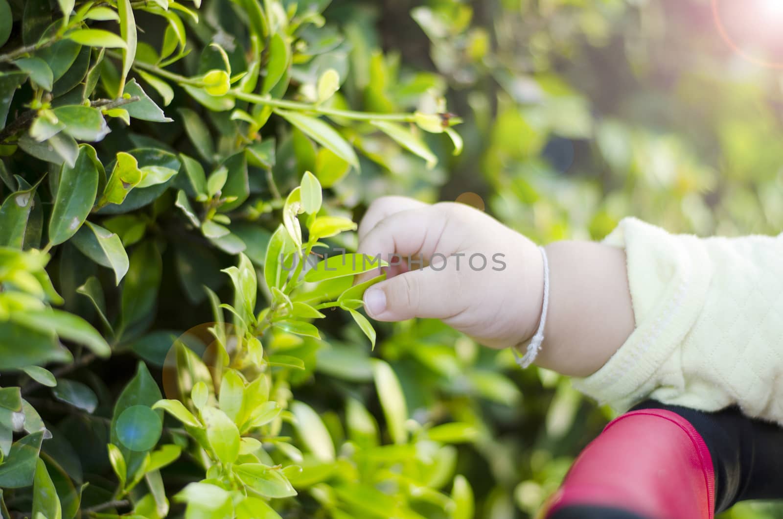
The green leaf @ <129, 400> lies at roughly 8.7 inches from the camera.
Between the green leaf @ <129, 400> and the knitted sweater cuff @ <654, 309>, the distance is 6.6 inches.
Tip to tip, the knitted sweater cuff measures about 2.4 inches.
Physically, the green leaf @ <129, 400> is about 1.3 inches in length.
